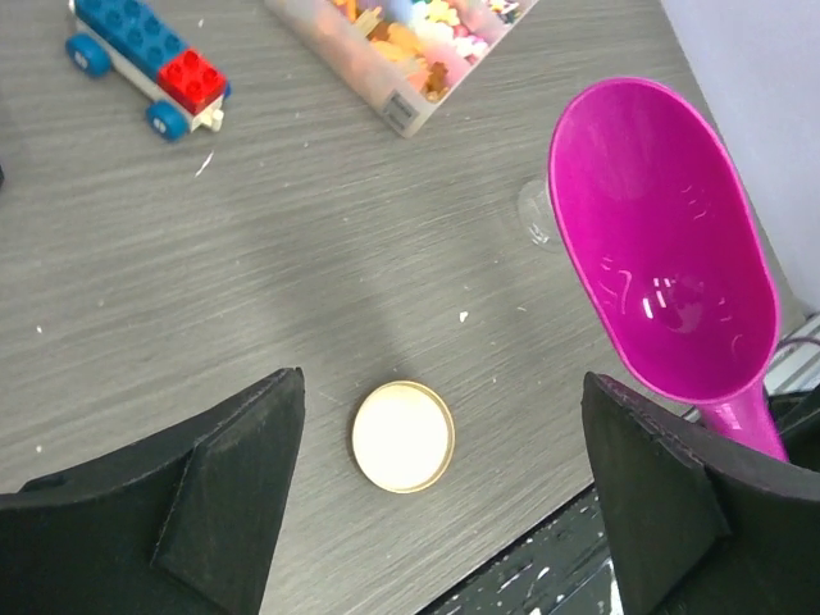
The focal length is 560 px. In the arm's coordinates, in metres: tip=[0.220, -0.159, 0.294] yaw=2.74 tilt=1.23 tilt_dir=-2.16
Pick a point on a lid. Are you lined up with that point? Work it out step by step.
Lid: pixel (404, 426)
Going straight down, the gripper lands at: (254, 445)
Offset right in the picture ≈ 0.112 m
Offset up in the picture ≈ 0.019 m
Picture right, in the arm's axes = (cos(yaw), sin(yaw)) = (cos(2.74), sin(2.74)) = (-0.920, 0.391)
Picture up, in the arm's axes = (-sin(yaw), cos(yaw)) = (-0.391, -0.920)
Move = offset right × picture right + offset up × picture up = 0.112 × (-0.920, 0.391) + 0.019 × (-0.391, -0.920) = (-0.110, 0.026) m
Target = tip + move = (0.220, -0.159) + (-0.110, 0.026) = (0.110, -0.133) m
Distance to move = √((-0.110)² + 0.026²) = 0.113 m
Lined up (within 0.02 m)? 0.113 ≥ 0.02, so no
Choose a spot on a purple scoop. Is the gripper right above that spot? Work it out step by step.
Purple scoop: pixel (656, 224)
Going straight down, the gripper lands at: (254, 445)
Offset right in the picture ≈ 0.076 m
Offset up in the picture ≈ 0.058 m
Picture right, in the arm's axes = (cos(yaw), sin(yaw)) = (cos(2.74), sin(2.74)) = (-0.920, 0.391)
Picture up, in the arm's axes = (-sin(yaw), cos(yaw)) = (-0.391, -0.920)
Move = offset right × picture right + offset up × picture up = 0.076 × (-0.920, 0.391) + 0.058 × (-0.391, -0.920) = (-0.093, -0.024) m
Target = tip + move = (0.220, -0.159) + (-0.093, -0.024) = (0.127, -0.183) m
Distance to move = √((-0.093)² + (-0.024)²) = 0.096 m
Lined up (within 0.02 m)? 0.096 ≥ 0.02, so no
